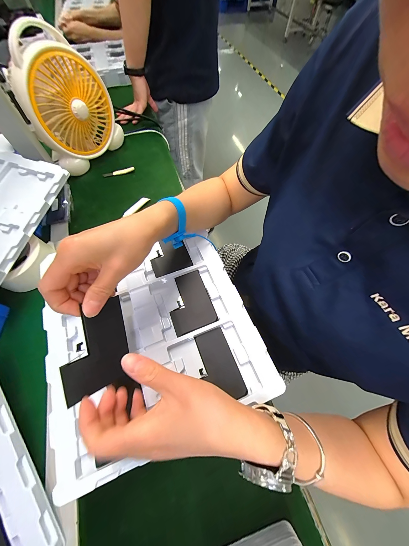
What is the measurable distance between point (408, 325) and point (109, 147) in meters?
0.738

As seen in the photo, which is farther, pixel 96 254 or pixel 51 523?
pixel 51 523

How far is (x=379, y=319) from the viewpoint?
184mm

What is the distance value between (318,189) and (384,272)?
0.360 feet

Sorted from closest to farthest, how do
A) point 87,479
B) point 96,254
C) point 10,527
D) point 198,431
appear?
point 198,431 < point 96,254 < point 87,479 < point 10,527

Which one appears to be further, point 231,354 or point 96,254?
point 231,354

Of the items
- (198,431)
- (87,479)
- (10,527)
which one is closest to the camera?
(198,431)

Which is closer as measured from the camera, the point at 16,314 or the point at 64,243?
the point at 64,243

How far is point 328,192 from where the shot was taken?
21.0 centimetres

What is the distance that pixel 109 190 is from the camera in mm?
518

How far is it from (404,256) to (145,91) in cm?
83.2

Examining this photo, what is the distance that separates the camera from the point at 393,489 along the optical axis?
0.206 metres

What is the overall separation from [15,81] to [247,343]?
0.693m

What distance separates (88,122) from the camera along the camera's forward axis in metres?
0.526

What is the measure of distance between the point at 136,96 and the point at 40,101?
0.331 meters

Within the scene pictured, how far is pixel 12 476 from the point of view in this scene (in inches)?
9.43

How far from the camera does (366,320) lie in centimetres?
19.4

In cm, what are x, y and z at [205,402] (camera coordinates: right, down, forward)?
(0.1, 10.9, 16.4)

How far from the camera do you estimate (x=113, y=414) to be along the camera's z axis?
0.630 feet

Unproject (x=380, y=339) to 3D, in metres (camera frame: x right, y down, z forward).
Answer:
(0.168, 0.063, 0.185)

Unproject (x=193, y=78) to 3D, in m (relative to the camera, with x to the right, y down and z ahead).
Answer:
(-0.041, -0.693, 0.696)

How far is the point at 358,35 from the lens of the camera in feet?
0.558

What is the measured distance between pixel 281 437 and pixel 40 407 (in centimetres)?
42.5
